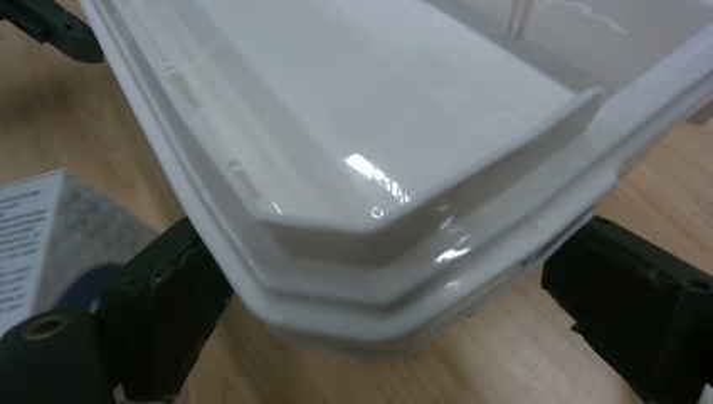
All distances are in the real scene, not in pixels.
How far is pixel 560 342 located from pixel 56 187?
0.21 metres

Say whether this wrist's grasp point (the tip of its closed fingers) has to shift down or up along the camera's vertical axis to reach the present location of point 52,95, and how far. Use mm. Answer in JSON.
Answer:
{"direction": "up", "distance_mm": 94}

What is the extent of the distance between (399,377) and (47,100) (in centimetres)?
34.1

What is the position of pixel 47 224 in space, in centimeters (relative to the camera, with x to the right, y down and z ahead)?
(-10.2, 0.8, 12.0)

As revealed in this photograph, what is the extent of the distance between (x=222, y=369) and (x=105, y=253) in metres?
0.08

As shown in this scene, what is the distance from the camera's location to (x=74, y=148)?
263mm

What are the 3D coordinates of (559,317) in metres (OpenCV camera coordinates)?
(0.091, 0.052, 0.162)

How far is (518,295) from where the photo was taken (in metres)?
0.17

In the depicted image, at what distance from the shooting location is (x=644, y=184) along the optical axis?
0.617 ft

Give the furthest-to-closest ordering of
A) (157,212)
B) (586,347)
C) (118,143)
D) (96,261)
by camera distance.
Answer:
1. (118,143)
2. (157,212)
3. (586,347)
4. (96,261)

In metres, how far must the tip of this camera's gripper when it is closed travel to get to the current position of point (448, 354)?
0.08

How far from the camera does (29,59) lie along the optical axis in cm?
32.7

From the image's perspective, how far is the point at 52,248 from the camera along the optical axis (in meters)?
0.12

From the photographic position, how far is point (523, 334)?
6.34 inches

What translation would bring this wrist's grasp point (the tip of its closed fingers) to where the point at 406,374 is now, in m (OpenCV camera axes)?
(0.013, 0.069, 0.047)

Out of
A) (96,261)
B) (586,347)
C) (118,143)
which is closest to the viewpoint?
(96,261)

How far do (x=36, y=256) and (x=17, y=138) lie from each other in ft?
0.77

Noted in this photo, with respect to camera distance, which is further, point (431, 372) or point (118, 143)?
point (118, 143)

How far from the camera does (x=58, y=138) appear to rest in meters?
0.27

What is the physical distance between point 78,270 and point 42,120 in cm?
23.7

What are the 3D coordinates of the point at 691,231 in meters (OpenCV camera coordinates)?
(0.160, 0.014, 0.173)

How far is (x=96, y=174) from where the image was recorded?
24.8 centimetres

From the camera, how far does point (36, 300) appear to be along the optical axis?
108mm

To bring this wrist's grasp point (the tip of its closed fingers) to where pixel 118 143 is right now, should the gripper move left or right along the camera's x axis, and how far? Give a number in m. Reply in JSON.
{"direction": "left", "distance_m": 0.179}

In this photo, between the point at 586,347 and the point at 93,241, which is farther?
the point at 586,347

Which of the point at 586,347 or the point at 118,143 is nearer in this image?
the point at 586,347
